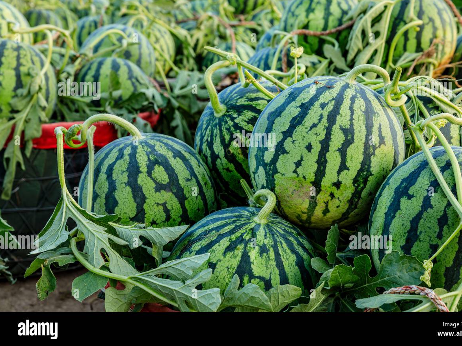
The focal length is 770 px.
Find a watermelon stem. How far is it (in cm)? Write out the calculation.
Position in the image: (266, 206)
Edge pixels: (262, 224), (266, 189)
Apparent size = sqrt((266 - 262)^2 + (224 - 189)^2) = 35 px
Actual size: about 5.4 cm
Depth = focal length * actual size / apparent size = 770 * 5.4 / 35 = 118.8 cm
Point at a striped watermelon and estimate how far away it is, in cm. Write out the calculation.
Position in the image: (325, 150)
Edge pixels: (278, 210), (375, 91)
Apparent size = sqrt((375 - 278)^2 + (210 - 91)^2) = 154 px
Actual size: about 23.2 cm
Depth = focal length * actual size / apparent size = 770 * 23.2 / 154 = 116.0 cm
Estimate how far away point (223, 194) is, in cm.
144.1
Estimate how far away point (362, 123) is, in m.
1.158
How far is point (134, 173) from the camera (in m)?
1.275
